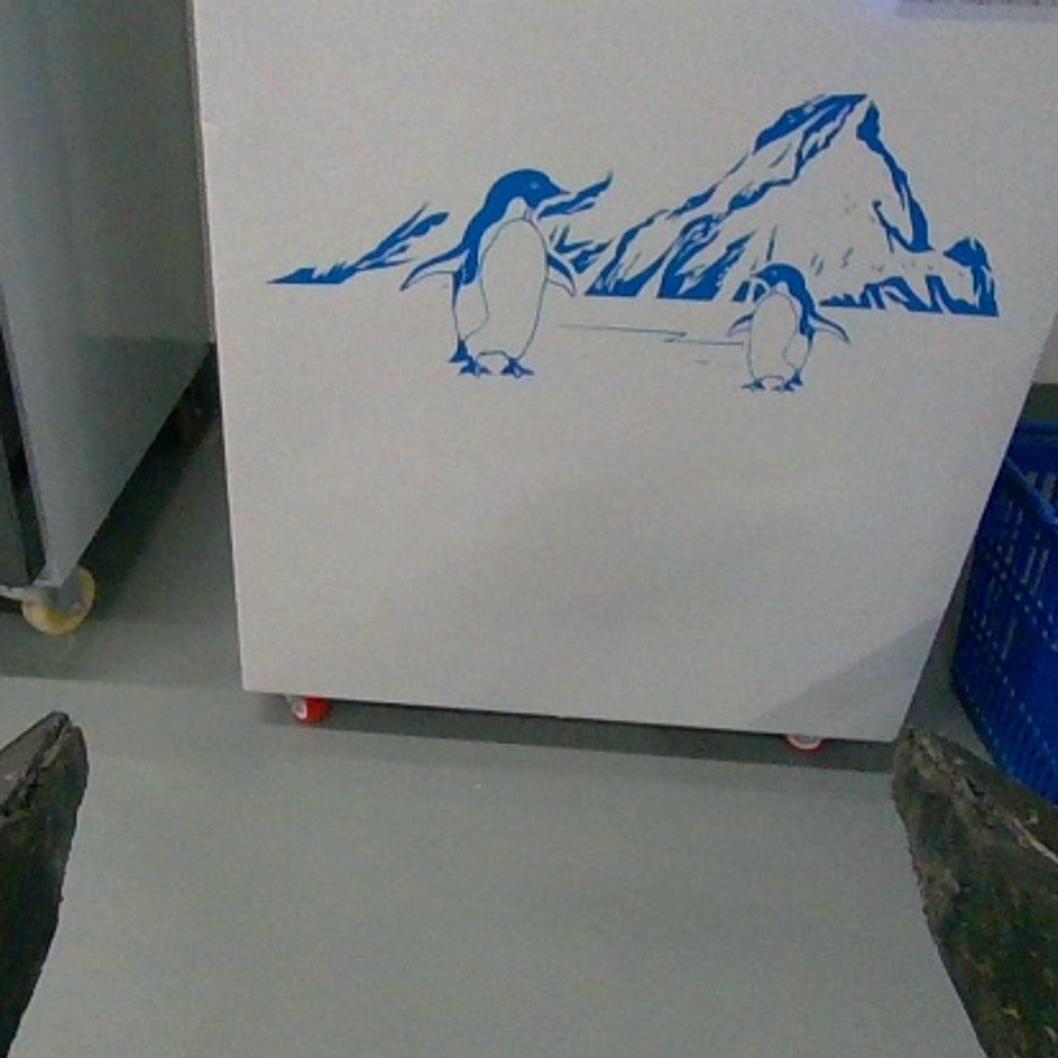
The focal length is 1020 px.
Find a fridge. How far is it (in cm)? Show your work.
Location: (655, 328)
Endpoints: (215, 329), (1049, 329)
Span in the image = 1049 − 215 = 834 px
Physical span ≈ 49.5 cm
Depth = focal length × physical span ÷ span in the image = 1020 × 49.5 ÷ 834 = 60.5 cm
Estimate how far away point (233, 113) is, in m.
0.58
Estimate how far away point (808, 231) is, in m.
0.57
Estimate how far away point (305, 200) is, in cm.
59.8
